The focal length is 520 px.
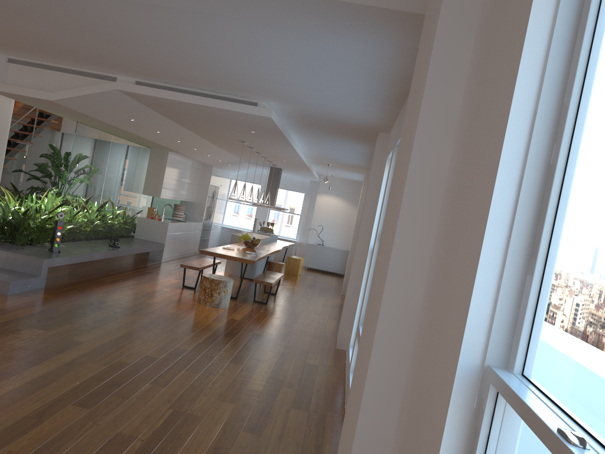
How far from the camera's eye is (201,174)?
13.3 metres

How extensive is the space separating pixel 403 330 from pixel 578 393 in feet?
3.02

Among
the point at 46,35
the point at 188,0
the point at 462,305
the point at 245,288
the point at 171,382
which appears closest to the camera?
the point at 462,305

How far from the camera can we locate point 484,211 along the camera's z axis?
114 centimetres

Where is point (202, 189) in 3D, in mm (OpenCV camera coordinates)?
(-2530, -953, 13314)

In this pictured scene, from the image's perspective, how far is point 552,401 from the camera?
899mm

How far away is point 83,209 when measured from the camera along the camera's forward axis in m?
8.61

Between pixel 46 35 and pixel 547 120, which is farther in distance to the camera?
pixel 46 35

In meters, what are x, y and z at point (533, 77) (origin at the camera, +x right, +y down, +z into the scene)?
(0.48, -0.31, 1.09)

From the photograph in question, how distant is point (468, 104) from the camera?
1580 millimetres

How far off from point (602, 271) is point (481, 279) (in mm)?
302

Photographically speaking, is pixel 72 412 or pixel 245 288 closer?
pixel 72 412

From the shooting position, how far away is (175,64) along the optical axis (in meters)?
4.94

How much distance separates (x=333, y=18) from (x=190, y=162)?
32.6 feet

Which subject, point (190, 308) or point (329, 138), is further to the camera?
point (329, 138)

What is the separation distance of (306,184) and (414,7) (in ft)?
43.2

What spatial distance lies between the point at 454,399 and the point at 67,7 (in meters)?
3.91

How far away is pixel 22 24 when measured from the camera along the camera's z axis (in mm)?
4560

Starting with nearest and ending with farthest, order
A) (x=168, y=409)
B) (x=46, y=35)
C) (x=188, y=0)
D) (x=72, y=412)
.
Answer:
(x=188, y=0) → (x=72, y=412) → (x=168, y=409) → (x=46, y=35)

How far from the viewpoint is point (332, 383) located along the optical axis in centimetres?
509

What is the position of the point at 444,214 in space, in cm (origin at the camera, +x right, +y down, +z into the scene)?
(44, -4, 161)

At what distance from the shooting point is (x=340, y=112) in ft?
18.5

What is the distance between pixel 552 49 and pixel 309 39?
260 centimetres
